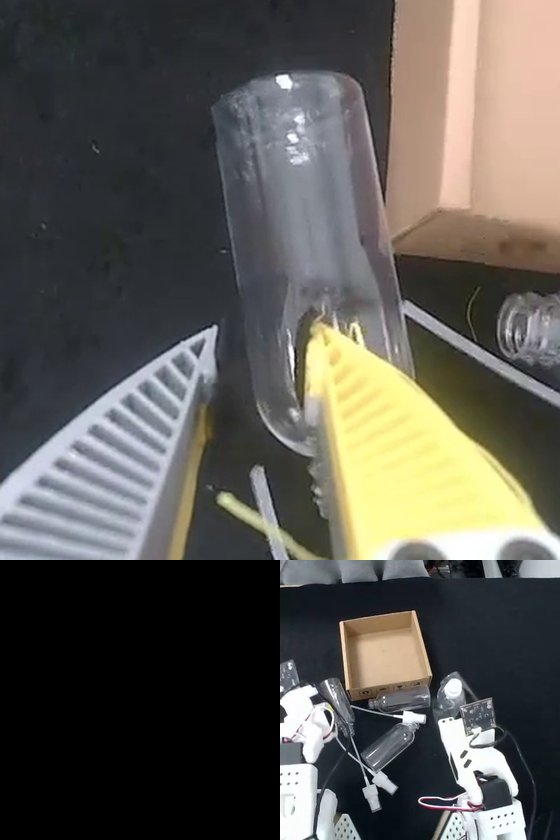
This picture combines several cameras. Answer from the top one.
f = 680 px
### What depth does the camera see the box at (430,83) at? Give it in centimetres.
18.2 cm

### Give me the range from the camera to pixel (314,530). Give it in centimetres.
19.1 cm

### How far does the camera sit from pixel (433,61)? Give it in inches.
7.1 in

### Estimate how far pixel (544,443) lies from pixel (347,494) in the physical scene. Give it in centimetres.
13.0 cm

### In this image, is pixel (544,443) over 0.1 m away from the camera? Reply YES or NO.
YES

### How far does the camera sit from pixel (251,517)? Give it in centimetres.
18.9 cm

